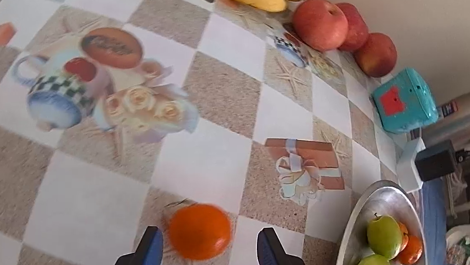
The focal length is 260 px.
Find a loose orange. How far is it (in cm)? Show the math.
Pixel: (199, 231)
Opposite edges: (170, 242), (231, 221)
Span in the image = sqrt((231 - 170)**2 + (242 - 221)**2) = 65 px
Physical span ~ 3.7 cm
Depth = focal length * physical span / span in the image = 260 * 3.7 / 65 = 14.8 cm
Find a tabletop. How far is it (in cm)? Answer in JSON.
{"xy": [77, 188], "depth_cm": 14.1}
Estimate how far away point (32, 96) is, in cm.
14.2
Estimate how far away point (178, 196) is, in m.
0.17
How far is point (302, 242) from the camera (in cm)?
19.6
